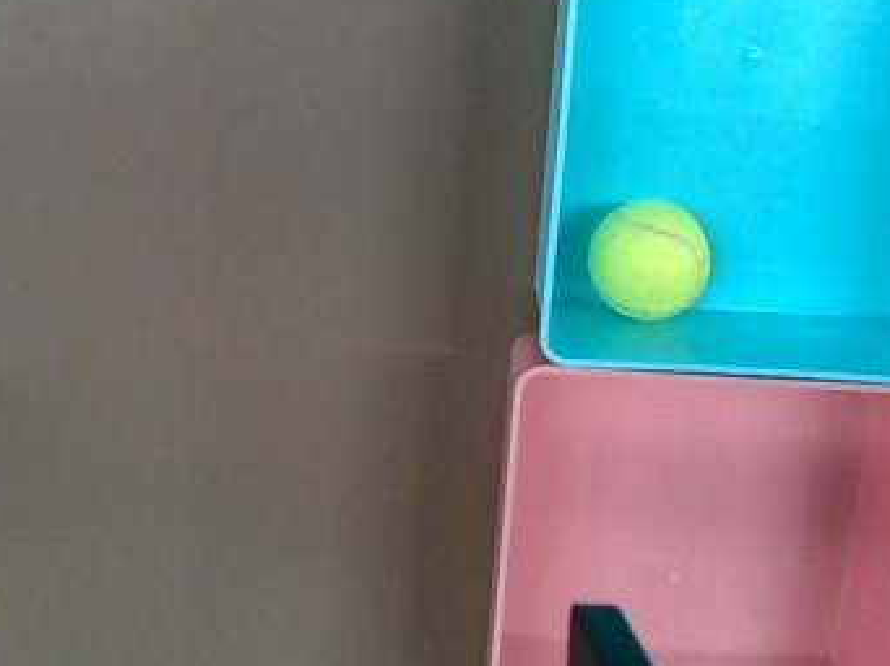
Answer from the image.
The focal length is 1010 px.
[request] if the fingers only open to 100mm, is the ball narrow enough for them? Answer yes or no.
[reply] Yes.
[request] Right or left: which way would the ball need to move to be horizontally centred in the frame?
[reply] Left.
